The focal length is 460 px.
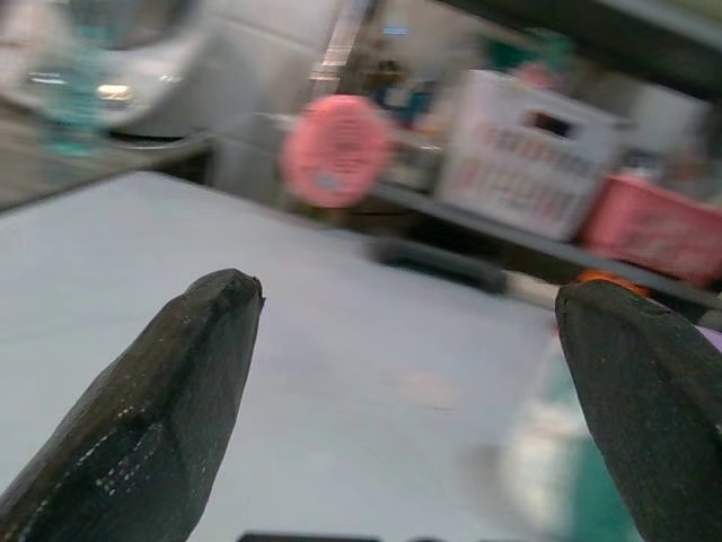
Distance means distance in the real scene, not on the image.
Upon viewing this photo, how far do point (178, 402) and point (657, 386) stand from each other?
69mm

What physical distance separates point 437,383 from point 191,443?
33.1 centimetres

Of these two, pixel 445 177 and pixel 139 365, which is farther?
pixel 445 177

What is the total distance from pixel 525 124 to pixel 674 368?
0.65 meters

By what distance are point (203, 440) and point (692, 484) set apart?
7.0 cm

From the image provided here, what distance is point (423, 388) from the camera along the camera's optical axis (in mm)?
363

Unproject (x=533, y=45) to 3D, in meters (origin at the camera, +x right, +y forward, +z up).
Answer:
(0.329, 0.876, 0.417)

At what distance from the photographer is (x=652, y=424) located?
0.07m

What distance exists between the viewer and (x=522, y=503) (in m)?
0.27

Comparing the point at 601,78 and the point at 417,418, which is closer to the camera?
the point at 417,418

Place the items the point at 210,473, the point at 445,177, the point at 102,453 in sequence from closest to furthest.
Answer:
1. the point at 102,453
2. the point at 210,473
3. the point at 445,177

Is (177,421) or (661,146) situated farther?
(661,146)

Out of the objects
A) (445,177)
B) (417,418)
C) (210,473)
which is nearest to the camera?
(210,473)

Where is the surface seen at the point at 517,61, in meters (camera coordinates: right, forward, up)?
(0.301, 0.882, 0.390)

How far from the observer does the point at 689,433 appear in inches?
2.41

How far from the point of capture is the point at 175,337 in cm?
6.9

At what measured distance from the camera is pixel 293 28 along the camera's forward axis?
37.89 inches

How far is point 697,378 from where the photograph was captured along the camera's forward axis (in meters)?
0.06

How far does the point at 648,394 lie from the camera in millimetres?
70

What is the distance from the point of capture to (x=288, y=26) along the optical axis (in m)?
0.96

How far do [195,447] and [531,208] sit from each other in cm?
70.8

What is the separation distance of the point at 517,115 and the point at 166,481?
0.68m

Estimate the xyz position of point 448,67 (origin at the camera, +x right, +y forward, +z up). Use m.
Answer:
(0.172, 0.901, 0.387)
